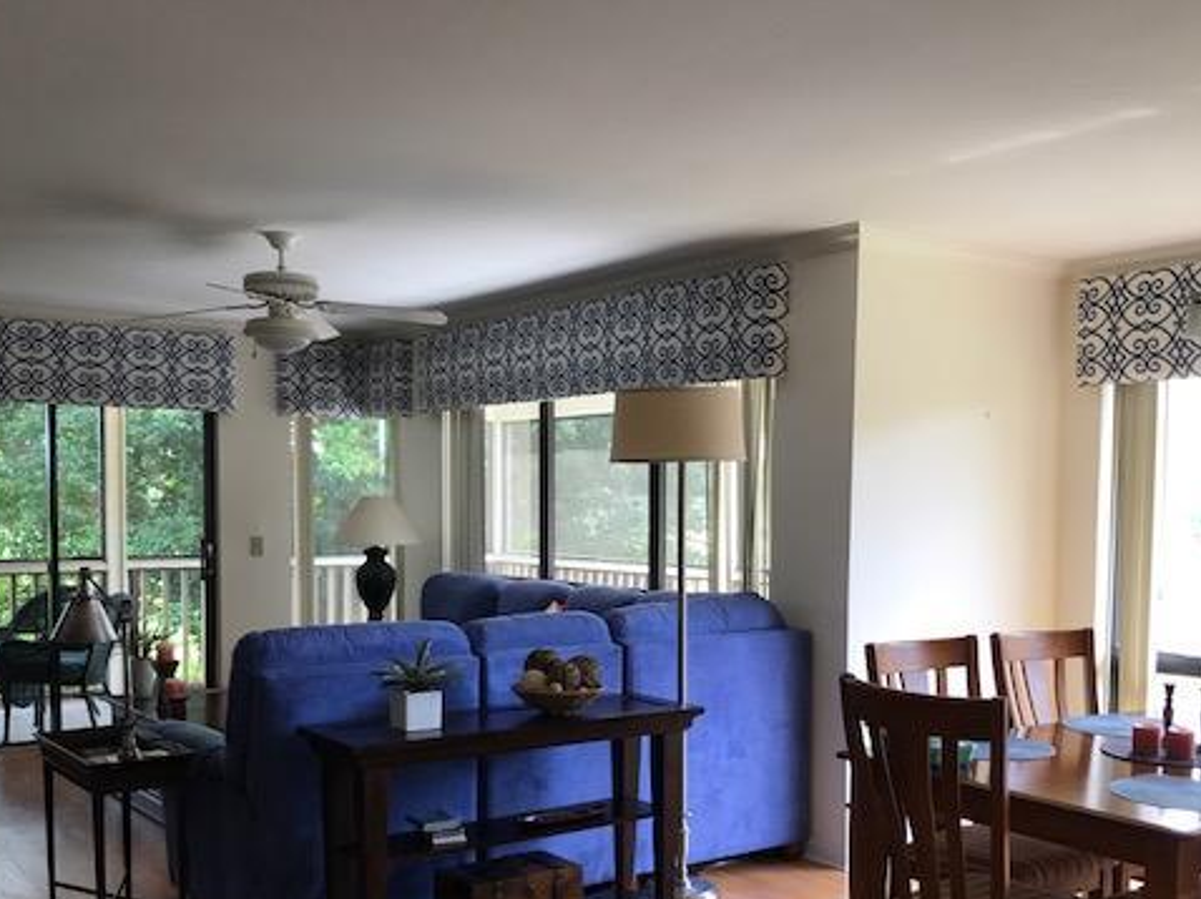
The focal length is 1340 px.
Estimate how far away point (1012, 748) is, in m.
3.502
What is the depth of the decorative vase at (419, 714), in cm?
379.3
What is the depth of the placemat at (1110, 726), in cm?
385.9
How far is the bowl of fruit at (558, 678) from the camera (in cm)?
403.1
